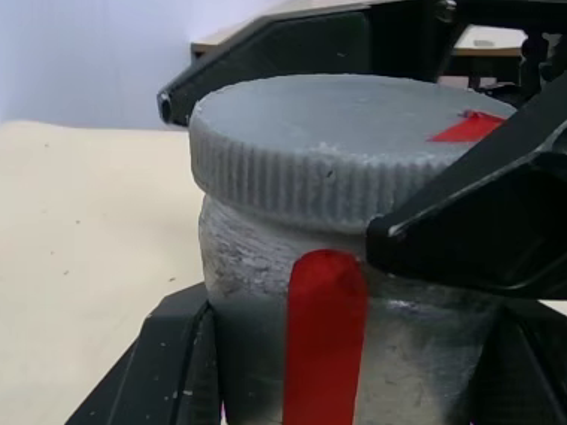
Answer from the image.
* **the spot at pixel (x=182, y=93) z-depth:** 10.3 centimeters.
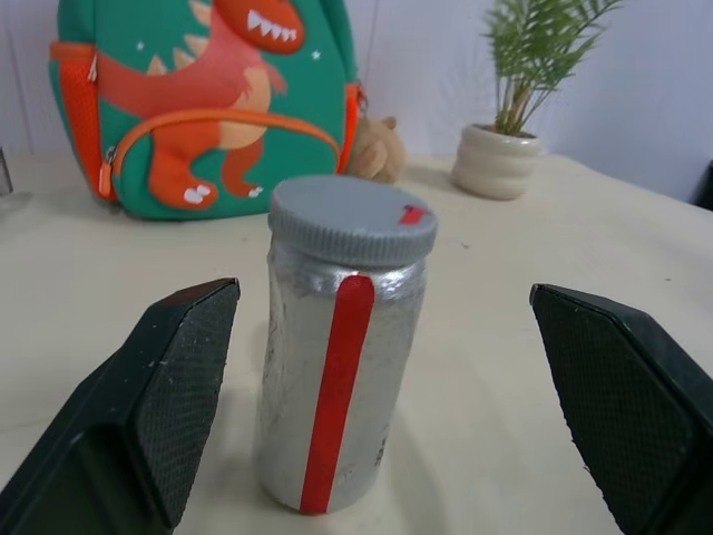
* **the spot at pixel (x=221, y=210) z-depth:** 36.0 centimeters.
